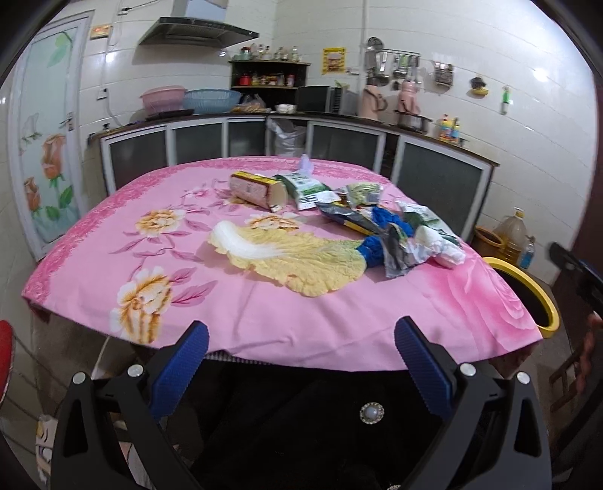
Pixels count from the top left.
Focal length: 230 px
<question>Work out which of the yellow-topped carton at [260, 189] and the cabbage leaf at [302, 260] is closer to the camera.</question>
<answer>The cabbage leaf</answer>
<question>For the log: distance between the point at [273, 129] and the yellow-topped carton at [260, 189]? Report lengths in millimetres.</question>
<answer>1684 mm</answer>
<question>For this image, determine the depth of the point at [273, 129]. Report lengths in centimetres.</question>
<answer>175.4 cm</answer>
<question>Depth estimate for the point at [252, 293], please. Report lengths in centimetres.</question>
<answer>22.0 cm</answer>
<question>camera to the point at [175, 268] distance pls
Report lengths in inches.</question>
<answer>9.4 in</answer>
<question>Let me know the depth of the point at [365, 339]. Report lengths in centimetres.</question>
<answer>19.2 cm</answer>
